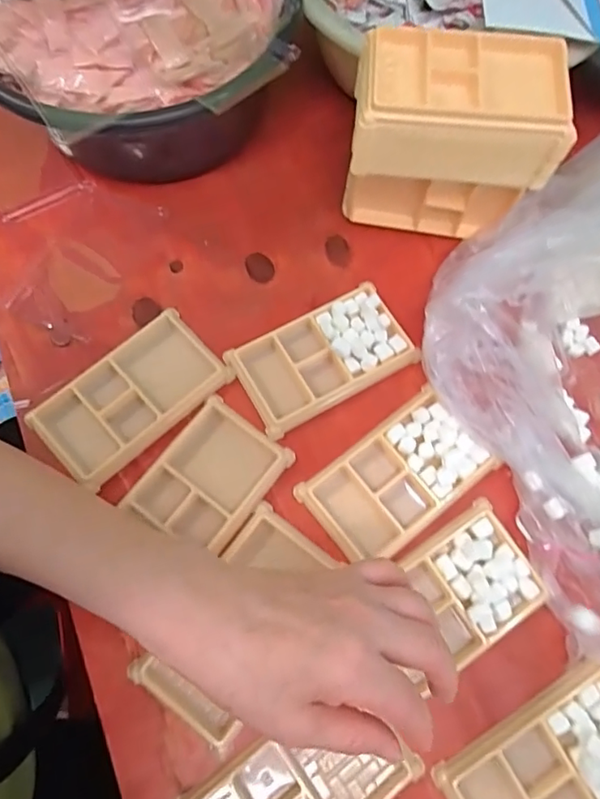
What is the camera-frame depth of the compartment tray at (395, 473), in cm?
38.8
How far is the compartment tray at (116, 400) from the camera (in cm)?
39.8
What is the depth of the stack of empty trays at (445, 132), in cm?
40.5
